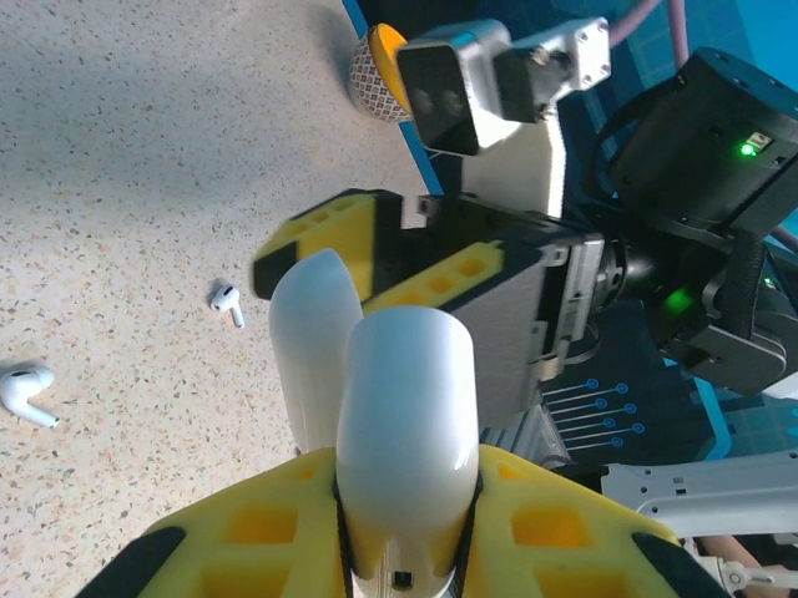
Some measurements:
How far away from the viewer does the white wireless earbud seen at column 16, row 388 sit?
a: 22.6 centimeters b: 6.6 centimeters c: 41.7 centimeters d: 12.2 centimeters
a

